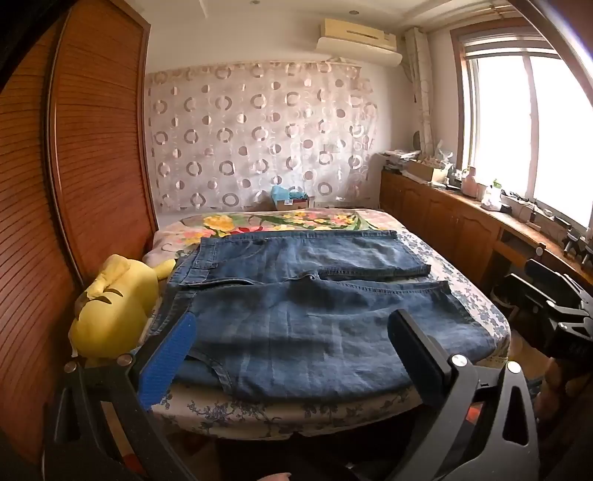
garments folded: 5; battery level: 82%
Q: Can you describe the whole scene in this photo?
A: A pair of blue denim trousers lies spread out on a bed with floral bedding, with a yellow plush toy at its left side. A wooden cabinet with things on top runs below a bright window on the right, and a patterned curtain and an air conditioner are at the back. Dark gripper parts show along the bottom and right edges.
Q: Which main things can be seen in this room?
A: Bed, denim garment, yellow plush toy, curtains, air conditioner, wooden cabinets, window
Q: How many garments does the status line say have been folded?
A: 5 garments
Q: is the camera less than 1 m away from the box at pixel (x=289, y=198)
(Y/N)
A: N.
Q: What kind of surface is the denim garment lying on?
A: It is lying on a bed covered with floral-patterned bedding.
